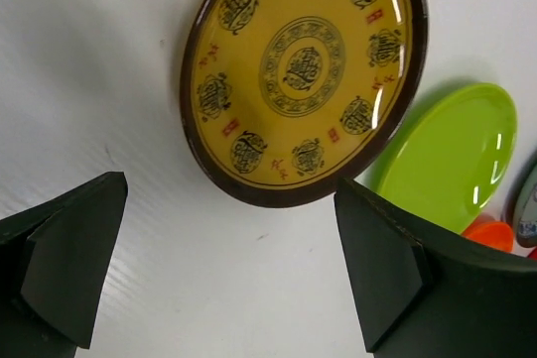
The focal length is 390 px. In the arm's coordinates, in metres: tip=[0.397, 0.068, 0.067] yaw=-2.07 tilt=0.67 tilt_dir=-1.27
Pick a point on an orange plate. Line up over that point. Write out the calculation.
Orange plate: at (304, 58)
Where the gripper would land: (189, 145)
Gap right in the image ≈ 0.068 m
Gap up in the image ≈ 0.032 m
Image right, in the arm's axes = (cos(yaw), sin(yaw)) = (cos(-2.07), sin(-2.07)) = (-0.479, -0.878)
Image up, in the arm's axes = (-sin(yaw), cos(yaw)) = (0.878, -0.479)
Move = gap right × image right + gap up × image up = 0.068 × (-0.479, -0.878) + 0.032 × (0.878, -0.479) = (-0.004, -0.075) m
Target = tip + move = (0.397, 0.068) + (-0.004, -0.075) = (0.393, -0.007) m
Length of the move = √((-0.004)² + (-0.075)²) = 0.075 m
Lined up before moving (within 0.02 m)? 0.075 ≥ 0.02, so no
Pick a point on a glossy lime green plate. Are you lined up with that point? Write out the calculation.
Glossy lime green plate: at (445, 171)
Where the gripper would land: (189, 145)
Gap right in the image ≈ 0.219 m
Gap up in the image ≈ -0.073 m
Image right, in the arm's axes = (cos(yaw), sin(yaw)) = (cos(-2.07), sin(-2.07)) = (-0.479, -0.878)
Image up, in the arm's axes = (-sin(yaw), cos(yaw)) = (0.878, -0.479)
Move = gap right × image right + gap up × image up = 0.219 × (-0.479, -0.878) + (-0.073) × (0.878, -0.479) = (-0.169, -0.157) m
Target = tip + move = (0.397, 0.068) + (-0.169, -0.157) = (0.228, -0.089) m
Length of the move = √((-0.169)² + (-0.157)²) = 0.231 m
Lined up (within 0.02 m)? 0.231 ≥ 0.02, so no
